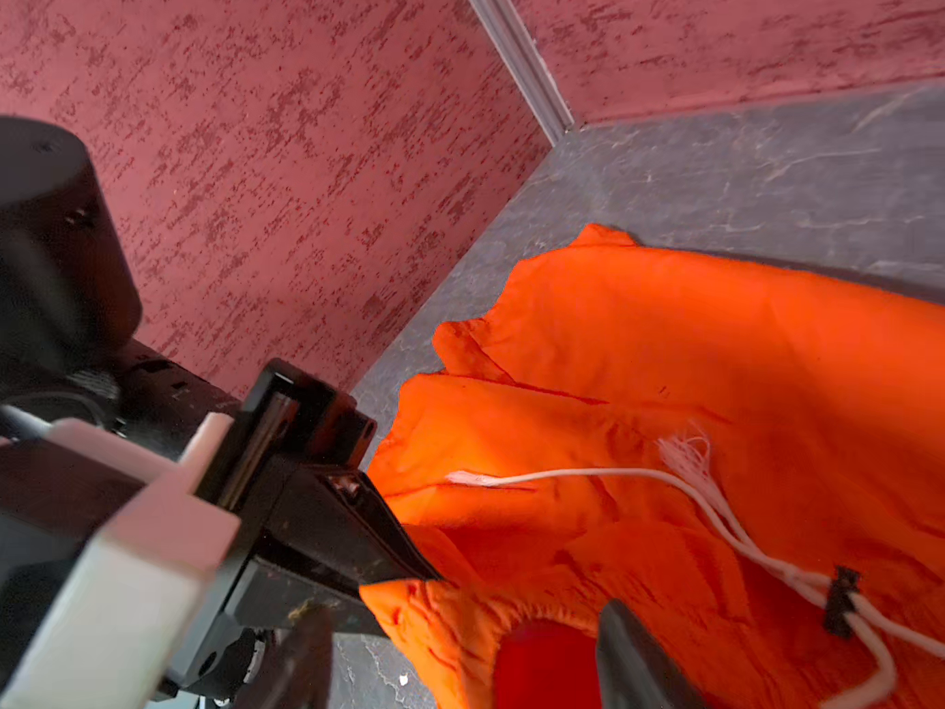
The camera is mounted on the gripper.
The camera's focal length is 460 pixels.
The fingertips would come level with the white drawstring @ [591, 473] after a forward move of 20 cm.
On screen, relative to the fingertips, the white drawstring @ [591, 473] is higher.
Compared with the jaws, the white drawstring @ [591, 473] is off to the right.
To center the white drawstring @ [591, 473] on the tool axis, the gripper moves 10 cm right and 13 cm down.
